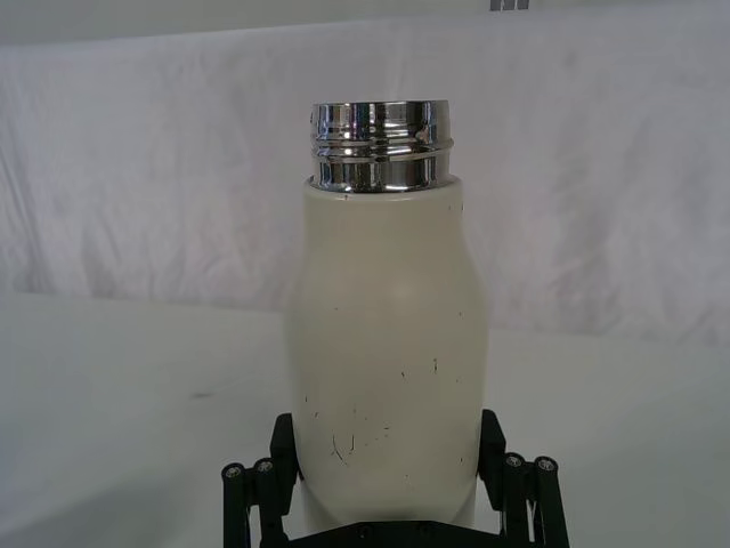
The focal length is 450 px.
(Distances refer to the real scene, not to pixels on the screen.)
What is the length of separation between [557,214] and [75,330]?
54.6 centimetres

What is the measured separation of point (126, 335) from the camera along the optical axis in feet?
1.593

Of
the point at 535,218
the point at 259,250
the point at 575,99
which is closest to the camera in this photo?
the point at 575,99

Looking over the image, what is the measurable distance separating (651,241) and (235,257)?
1.603 feet

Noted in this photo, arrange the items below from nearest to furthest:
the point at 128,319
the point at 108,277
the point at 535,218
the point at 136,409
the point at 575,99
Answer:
the point at 136,409 → the point at 575,99 → the point at 535,218 → the point at 128,319 → the point at 108,277

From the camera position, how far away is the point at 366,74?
0.477 metres

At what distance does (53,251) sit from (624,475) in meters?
0.754

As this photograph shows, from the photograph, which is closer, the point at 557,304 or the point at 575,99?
the point at 575,99

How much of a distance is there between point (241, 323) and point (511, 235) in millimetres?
317

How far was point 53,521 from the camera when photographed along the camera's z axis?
0.866 feet

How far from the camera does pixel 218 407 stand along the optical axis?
0.362 meters

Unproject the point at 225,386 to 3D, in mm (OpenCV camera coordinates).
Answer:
(-124, 91, 388)

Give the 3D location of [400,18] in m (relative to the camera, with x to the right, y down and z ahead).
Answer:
(0.033, -0.269, 0.457)

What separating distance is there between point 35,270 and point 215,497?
0.598 meters

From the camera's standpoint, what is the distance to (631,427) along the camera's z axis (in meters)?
0.324

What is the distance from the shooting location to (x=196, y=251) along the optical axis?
0.602 metres

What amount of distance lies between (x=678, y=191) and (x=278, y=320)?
1.436 ft

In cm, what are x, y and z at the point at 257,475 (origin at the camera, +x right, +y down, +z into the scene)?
(-3.6, 6.3, 14.5)

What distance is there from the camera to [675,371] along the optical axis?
1.274ft

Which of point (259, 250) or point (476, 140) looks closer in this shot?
point (476, 140)

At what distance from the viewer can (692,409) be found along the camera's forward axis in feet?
1.115

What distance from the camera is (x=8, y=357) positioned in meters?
0.446
